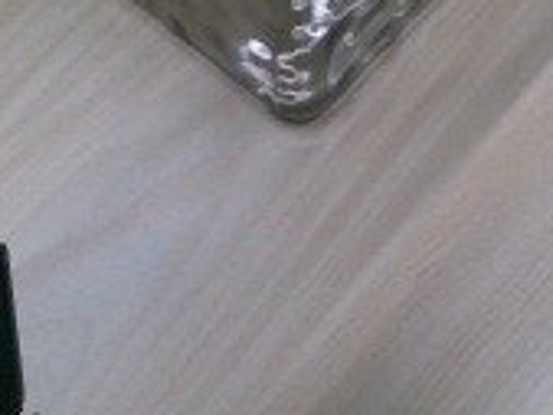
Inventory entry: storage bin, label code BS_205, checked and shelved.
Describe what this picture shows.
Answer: A blurry close-up of a pale wood-grain surface, with the corner of a shiny, glossy object at the top and a black sliver at the left edge.
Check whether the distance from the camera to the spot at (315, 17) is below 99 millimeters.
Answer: No
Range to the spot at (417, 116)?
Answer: The range from the camera to the spot at (417, 116) is 195 millimeters.
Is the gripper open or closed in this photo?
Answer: It can't be told, because only a dark sliver that may be part of the gripper shows at the left edge.
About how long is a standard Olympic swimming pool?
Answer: 50 metres
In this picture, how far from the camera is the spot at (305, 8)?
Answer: The distance between the lens and the spot at (305, 8) is 149 millimeters.
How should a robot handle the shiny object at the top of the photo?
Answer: Gently, with a light grip
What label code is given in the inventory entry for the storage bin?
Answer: The label code is BS_205.
